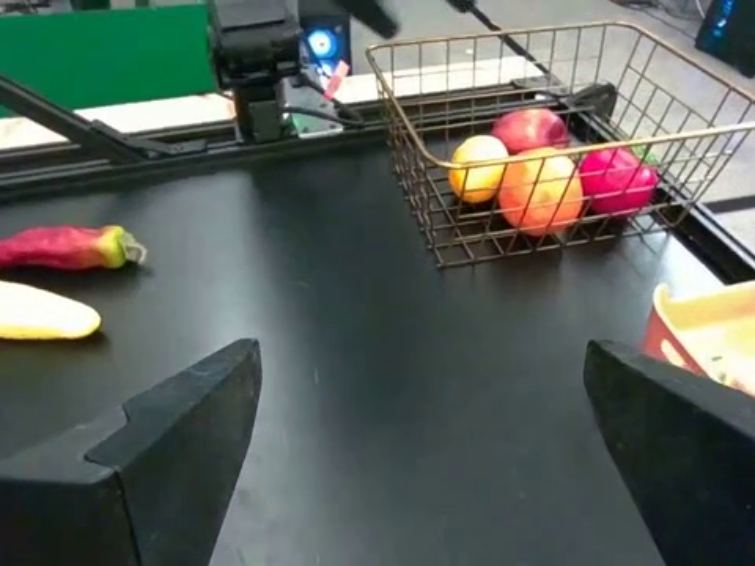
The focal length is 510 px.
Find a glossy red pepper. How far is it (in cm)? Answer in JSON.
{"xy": [52, 246], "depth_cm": 41.6}
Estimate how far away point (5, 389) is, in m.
0.35
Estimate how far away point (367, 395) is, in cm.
35.2
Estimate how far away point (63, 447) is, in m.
0.06
